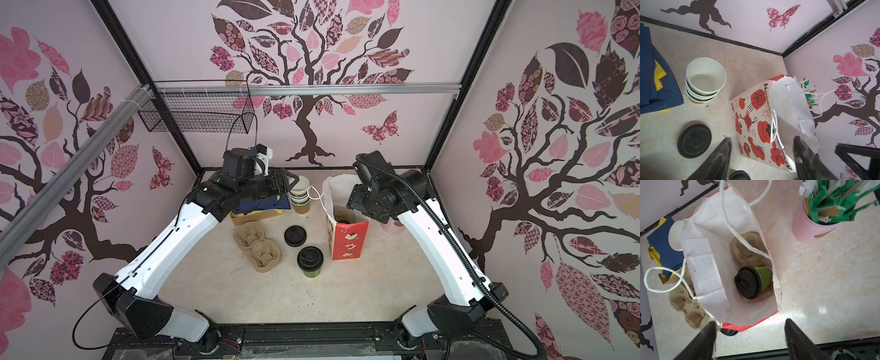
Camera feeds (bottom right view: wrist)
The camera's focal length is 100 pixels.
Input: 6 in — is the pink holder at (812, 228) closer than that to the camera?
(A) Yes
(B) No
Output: (B)
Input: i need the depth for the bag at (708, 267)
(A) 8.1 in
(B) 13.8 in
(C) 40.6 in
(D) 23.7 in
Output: (A)
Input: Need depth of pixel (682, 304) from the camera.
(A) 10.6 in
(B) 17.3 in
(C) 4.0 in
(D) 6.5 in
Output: (B)
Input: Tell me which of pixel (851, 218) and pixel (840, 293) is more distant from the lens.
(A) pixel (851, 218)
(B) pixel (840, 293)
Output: (B)
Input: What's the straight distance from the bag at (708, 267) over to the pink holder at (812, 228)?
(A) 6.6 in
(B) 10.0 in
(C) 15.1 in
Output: (B)
